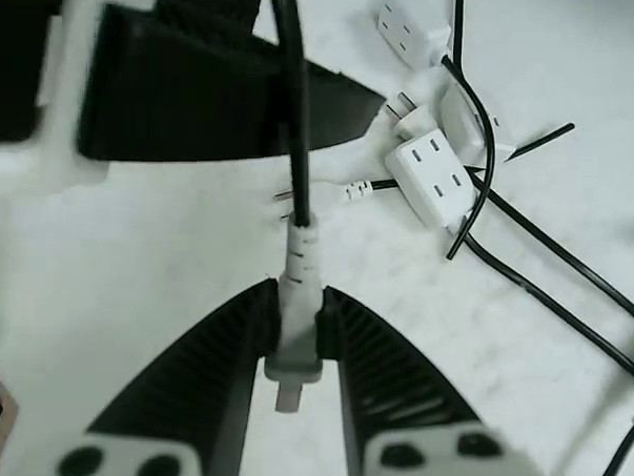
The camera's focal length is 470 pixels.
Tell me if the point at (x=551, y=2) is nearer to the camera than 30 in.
Yes
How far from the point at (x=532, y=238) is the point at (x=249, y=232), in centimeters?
Around 15.6 cm
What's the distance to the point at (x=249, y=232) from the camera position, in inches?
Around 9.8 in
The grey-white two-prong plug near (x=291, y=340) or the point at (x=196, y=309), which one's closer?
The grey-white two-prong plug near (x=291, y=340)
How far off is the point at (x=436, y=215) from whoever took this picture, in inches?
Around 10.0 in
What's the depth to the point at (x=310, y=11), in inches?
Around 12.2 in
